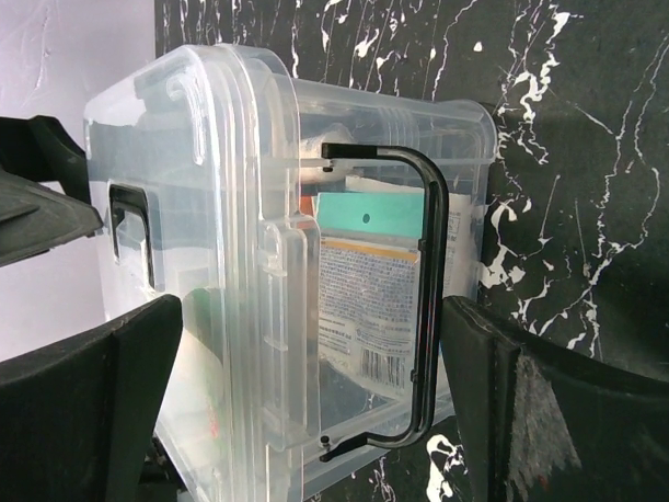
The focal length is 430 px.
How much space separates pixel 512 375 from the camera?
91 millimetres

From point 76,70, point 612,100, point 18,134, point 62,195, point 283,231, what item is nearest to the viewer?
point 283,231

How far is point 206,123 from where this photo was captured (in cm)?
11.9

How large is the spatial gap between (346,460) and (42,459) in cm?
11.4

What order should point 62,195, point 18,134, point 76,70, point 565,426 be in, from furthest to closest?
point 76,70 > point 18,134 > point 62,195 > point 565,426

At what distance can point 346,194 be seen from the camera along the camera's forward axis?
21.8 centimetres

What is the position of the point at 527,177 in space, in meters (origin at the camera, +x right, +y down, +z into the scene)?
(0.082, -0.031, 0.182)

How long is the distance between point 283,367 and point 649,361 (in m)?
0.130

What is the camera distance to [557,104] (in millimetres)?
168

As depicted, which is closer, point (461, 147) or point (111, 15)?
point (461, 147)

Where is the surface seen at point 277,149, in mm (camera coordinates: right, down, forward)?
(-16, -28, 118)

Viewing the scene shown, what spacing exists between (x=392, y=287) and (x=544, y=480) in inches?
4.77

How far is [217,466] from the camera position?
15.1 cm

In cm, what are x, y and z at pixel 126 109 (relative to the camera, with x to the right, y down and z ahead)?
(-8.8, -6.0, 18.0)

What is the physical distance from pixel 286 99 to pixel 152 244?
9.0 cm

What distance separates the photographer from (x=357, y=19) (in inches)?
10.04

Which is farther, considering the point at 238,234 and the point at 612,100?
the point at 612,100

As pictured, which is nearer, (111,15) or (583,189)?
(583,189)

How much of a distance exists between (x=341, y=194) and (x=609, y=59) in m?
0.124

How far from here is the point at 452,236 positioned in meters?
0.199

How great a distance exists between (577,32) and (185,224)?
15.9 cm

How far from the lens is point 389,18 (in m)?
0.235

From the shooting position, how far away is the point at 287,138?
0.392ft
